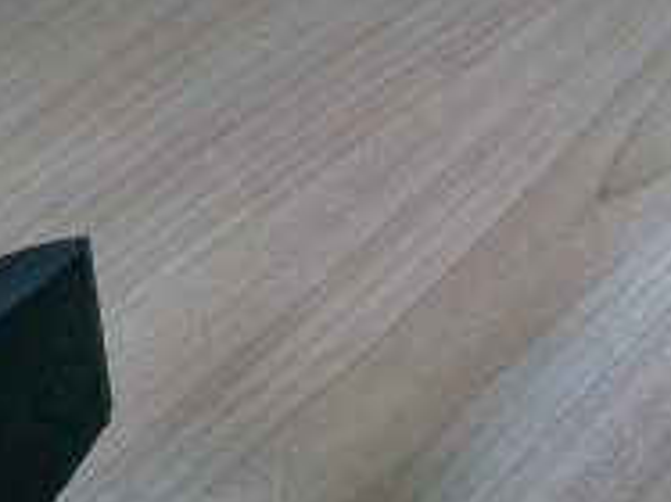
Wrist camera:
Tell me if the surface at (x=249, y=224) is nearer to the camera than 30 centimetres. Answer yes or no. Yes
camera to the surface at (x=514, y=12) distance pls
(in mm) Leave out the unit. 170
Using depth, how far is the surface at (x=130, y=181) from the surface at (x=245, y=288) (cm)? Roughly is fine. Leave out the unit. 4
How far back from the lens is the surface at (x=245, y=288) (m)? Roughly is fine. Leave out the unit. 0.14
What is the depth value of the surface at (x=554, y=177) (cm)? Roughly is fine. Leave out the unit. 14
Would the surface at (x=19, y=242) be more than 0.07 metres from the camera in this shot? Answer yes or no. Yes
